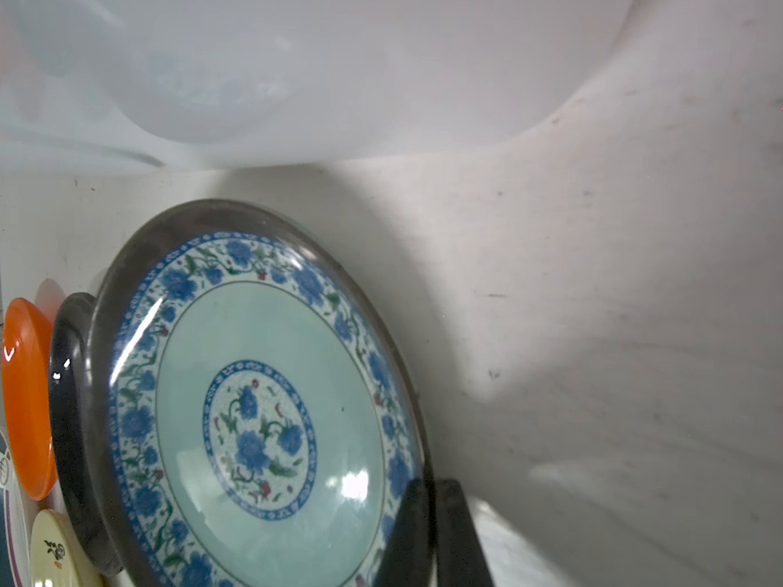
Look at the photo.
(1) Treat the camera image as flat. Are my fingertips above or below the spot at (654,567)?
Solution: Above
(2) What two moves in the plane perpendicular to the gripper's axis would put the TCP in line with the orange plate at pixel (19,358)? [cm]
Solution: Left by 35.2cm; down by 11.5cm
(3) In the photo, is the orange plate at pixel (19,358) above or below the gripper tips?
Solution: Above
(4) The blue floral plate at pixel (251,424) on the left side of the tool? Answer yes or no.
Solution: Yes
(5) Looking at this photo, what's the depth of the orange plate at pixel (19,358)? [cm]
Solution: Roughly 33.1cm
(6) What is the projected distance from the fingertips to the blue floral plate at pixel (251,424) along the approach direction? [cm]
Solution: Roughly 3.6cm
